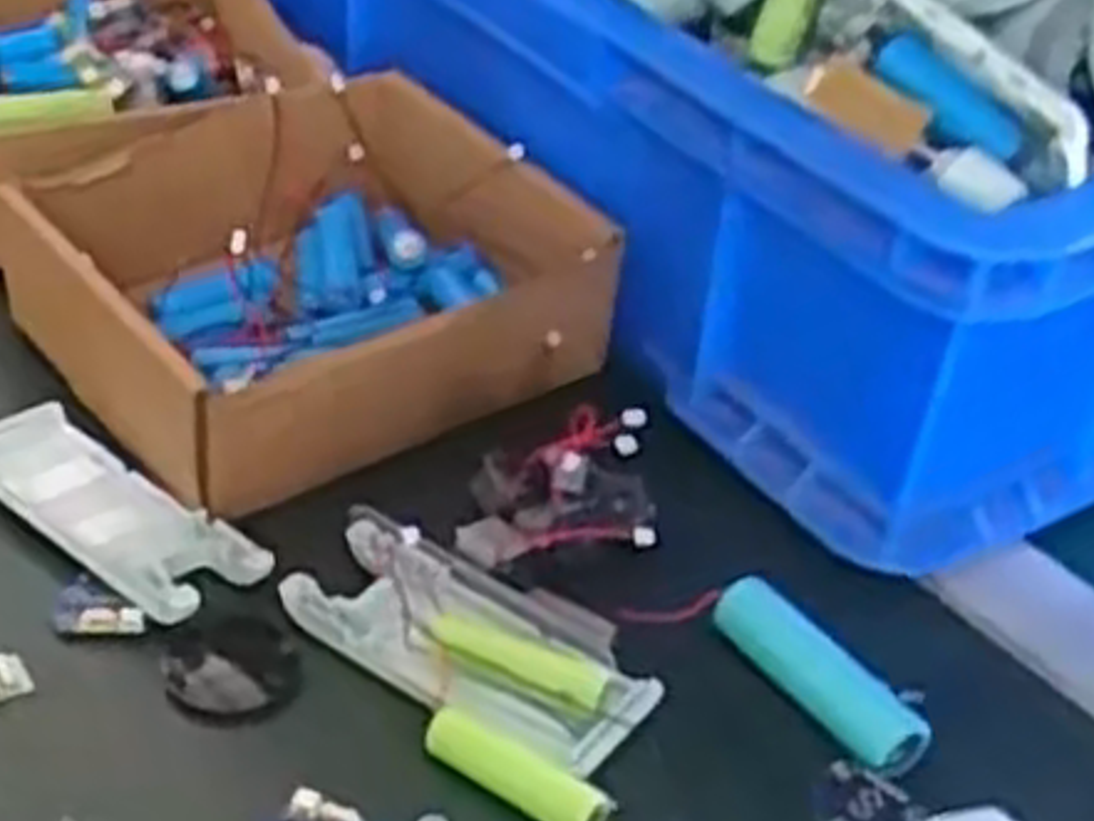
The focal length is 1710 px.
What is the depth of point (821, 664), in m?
0.454
